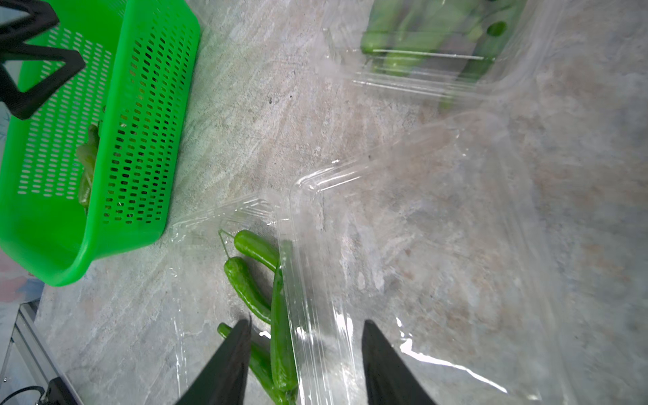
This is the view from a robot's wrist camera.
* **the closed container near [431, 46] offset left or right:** right by 8.5 cm
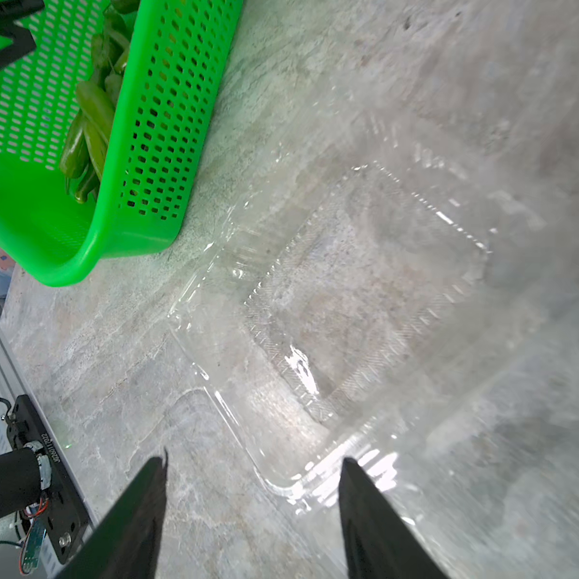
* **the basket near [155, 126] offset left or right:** left by 7.2 cm
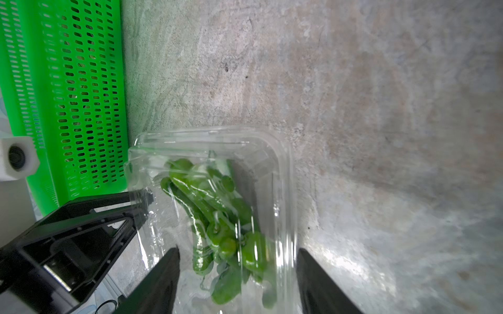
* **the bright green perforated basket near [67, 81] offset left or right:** left by 19.3 cm
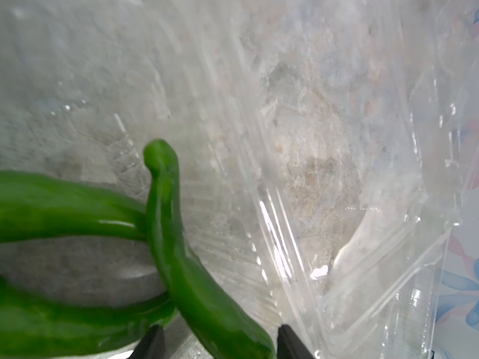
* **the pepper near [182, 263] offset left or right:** left by 1.5 cm
